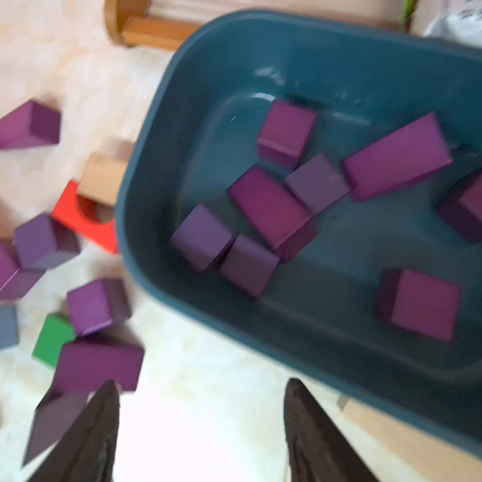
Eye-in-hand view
> Does a leftward translation of the gripper move it away from the purple brick at (275, 212)? Write 1 for yes and 0 for no.
1
> Moving the purple cube at (403, 158) toward the purple brick at (275, 212): is that a move to the left or to the right in this view?
left
> Suppose the gripper extends 9 inches forward. Do the fingertips end up beyond the point level with the purple cube at (403, 158)? Write 1 for yes and 0 for no.
1
